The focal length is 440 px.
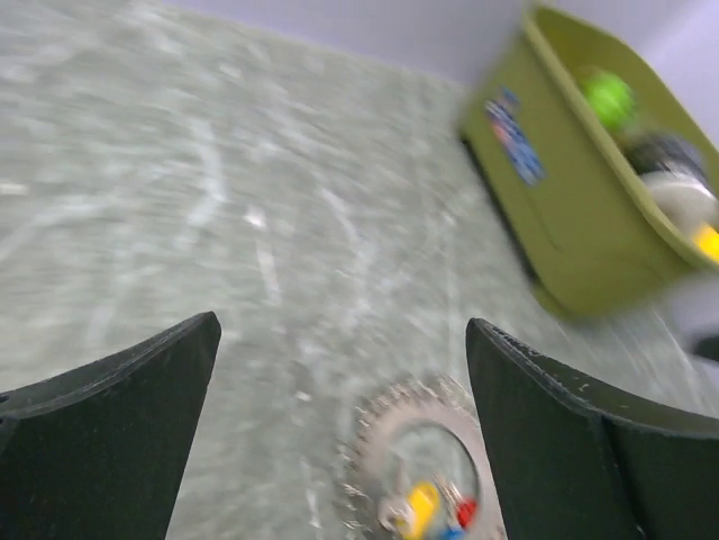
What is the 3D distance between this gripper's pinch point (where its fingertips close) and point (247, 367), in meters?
0.198

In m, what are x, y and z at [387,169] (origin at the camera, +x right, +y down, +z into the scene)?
(0.034, -0.121, 0.513)

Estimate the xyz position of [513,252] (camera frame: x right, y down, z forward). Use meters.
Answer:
(0.192, -0.025, 0.542)

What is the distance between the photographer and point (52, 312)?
0.285 m

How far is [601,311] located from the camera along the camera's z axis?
0.473 metres

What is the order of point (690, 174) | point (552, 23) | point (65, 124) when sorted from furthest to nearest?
point (552, 23)
point (690, 174)
point (65, 124)

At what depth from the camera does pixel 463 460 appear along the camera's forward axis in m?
0.366

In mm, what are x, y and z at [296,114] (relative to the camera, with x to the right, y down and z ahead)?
(-69, -177, 490)

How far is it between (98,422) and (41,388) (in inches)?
0.53

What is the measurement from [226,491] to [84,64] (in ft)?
1.262

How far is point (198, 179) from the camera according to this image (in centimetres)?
38.8

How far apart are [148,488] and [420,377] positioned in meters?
0.308

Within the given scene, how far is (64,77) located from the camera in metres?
0.379

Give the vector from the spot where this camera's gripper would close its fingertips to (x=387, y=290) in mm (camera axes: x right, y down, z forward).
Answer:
(34, -1, 272)

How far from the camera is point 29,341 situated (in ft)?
0.890

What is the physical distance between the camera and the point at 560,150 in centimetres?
45.9

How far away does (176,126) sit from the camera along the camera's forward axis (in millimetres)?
407

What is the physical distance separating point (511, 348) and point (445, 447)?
28.4cm

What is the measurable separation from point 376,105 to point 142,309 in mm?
396

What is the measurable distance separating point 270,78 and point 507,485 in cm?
49.9

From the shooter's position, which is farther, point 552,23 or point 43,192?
point 552,23

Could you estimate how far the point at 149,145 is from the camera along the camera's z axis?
384mm

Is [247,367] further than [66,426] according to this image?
Yes

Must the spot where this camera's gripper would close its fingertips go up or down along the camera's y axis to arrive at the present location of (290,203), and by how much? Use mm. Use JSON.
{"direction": "up", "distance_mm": 84}

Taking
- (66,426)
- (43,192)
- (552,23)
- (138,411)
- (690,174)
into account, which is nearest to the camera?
(66,426)

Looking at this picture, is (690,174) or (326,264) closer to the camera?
(326,264)

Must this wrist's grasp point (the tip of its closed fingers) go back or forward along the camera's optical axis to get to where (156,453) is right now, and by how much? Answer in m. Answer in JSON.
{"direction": "back", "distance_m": 0.043}
